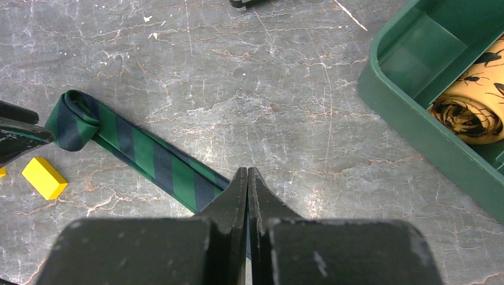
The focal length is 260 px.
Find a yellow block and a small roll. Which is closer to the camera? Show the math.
Yellow block: pixel (41, 174), depth ≈ 30.3 cm
Small roll: pixel (468, 108), depth ≈ 18.9 cm
Compare the depths: 18.9 < 30.3
Closer: small roll
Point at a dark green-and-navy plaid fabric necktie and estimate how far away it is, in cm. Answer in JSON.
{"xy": [82, 121], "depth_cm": 26.8}
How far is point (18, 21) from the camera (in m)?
0.34
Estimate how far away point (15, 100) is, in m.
0.33
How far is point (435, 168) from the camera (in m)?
0.25
